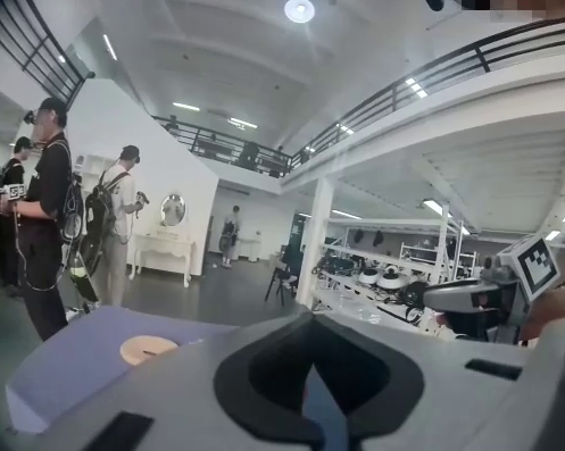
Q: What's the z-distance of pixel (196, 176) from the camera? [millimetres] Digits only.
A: 3179
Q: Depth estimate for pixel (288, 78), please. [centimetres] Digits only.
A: 442
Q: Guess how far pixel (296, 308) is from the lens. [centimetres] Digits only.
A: 273
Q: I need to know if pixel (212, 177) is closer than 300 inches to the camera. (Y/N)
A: Y
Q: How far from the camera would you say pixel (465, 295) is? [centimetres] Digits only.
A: 12
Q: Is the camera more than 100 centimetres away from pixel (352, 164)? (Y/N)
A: Y
